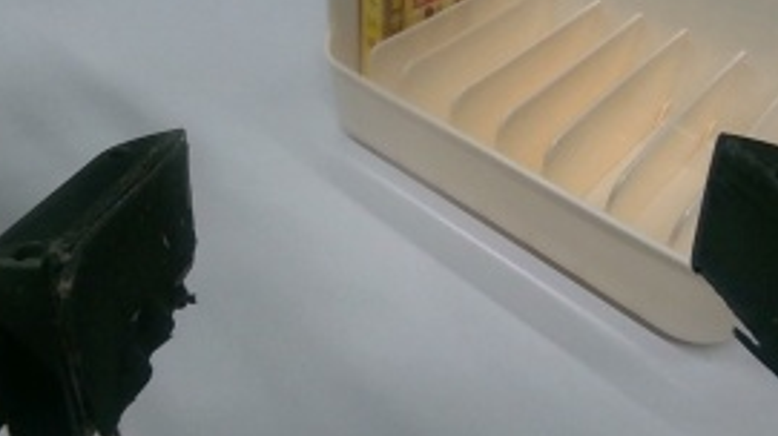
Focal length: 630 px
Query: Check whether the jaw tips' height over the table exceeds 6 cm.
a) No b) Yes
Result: b)
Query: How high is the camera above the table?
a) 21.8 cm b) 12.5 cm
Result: a)
